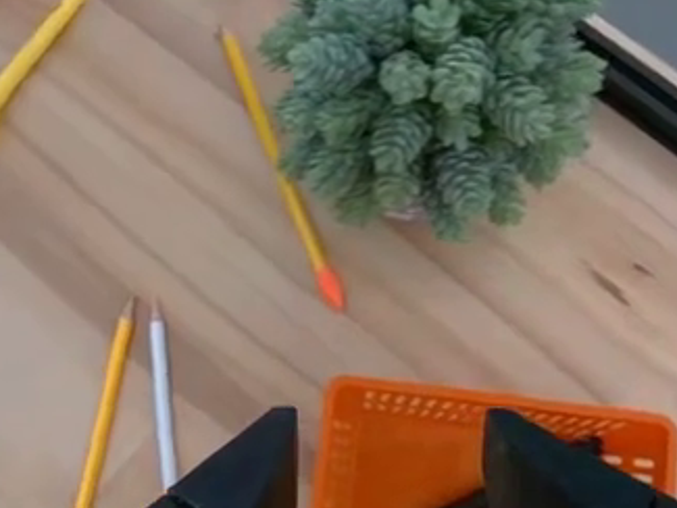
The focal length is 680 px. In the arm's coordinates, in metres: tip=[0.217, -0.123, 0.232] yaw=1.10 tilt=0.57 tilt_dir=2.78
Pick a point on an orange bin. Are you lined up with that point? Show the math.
Orange bin: at (403, 429)
Spot straight below the gripper: (386, 454)
Error right in the image ≈ 0.008 m
Error up in the image ≈ 0.013 m
Image right, in the arm's axes = (cos(yaw), sin(yaw)) = (cos(1.10), sin(1.10)) = (0.454, 0.891)
Image up, in the arm's axes = (-sin(yaw), cos(yaw)) = (-0.891, 0.454)
Move = error right × image right + error up × image up = 0.008 × (0.454, 0.891) + 0.013 × (-0.891, 0.454) = (-0.008, 0.013) m
Target = tip + move = (0.217, -0.123) + (-0.008, 0.013) = (0.209, -0.110) m
Length of the move = √((-0.008)² + 0.013²) = 0.015 m
Lined up (within 0.02 m)? 0.015 < 0.02, so yes
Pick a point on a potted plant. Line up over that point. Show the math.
Potted plant: at (434, 105)
Spot straight below the gripper: (386, 454)
Error right in the image ≈ 0.018 m
Error up in the image ≈ 0.129 m
Image right, in the arm's axes = (cos(yaw), sin(yaw)) = (cos(1.10), sin(1.10)) = (0.454, 0.891)
Image up, in the arm's axes = (-sin(yaw), cos(yaw)) = (-0.891, 0.454)
Move = error right × image right + error up × image up = 0.018 × (0.454, 0.891) + 0.129 × (-0.891, 0.454) = (-0.107, 0.075) m
Target = tip + move = (0.217, -0.123) + (-0.107, 0.075) = (0.110, -0.048) m
Length of the move = √((-0.107)² + 0.075²) = 0.131 m
Lined up before the move (within 0.02 m)? 0.131 ≥ 0.02, so no
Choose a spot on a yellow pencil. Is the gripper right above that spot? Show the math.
Yellow pencil: at (328, 282)
Spot straight below the gripper: (386, 454)
Error right in the image ≈ -0.030 m
Error up in the image ≈ 0.089 m
Image right, in the arm's axes = (cos(yaw), sin(yaw)) = (cos(1.10), sin(1.10)) = (0.454, 0.891)
Image up, in the arm's axes = (-sin(yaw), cos(yaw)) = (-0.891, 0.454)
Move = error right × image right + error up × image up = -0.030 × (0.454, 0.891) + 0.089 × (-0.891, 0.454) = (-0.093, 0.014) m
Target = tip + move = (0.217, -0.123) + (-0.093, 0.014) = (0.124, -0.109) m
Length of the move = √((-0.093)² + 0.014²) = 0.094 m
Lined up (within 0.02 m)? 0.094 ≥ 0.02, so no
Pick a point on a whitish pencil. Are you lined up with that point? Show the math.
Whitish pencil: at (157, 317)
Spot straight below the gripper: (386, 454)
Error right in the image ≈ -0.120 m
Error up in the image ≈ 0.071 m
Image right, in the arm's axes = (cos(yaw), sin(yaw)) = (cos(1.10), sin(1.10)) = (0.454, 0.891)
Image up, in the arm's axes = (-sin(yaw), cos(yaw)) = (-0.891, 0.454)
Move = error right × image right + error up × image up = -0.120 × (0.454, 0.891) + 0.071 × (-0.891, 0.454) = (-0.118, -0.075) m
Target = tip + move = (0.217, -0.123) + (-0.118, -0.075) = (0.099, -0.198) m
Length of the move = √((-0.118)² + (-0.075)²) = 0.140 m
Lined up (within 0.02 m)? 0.140 ≥ 0.02, so no
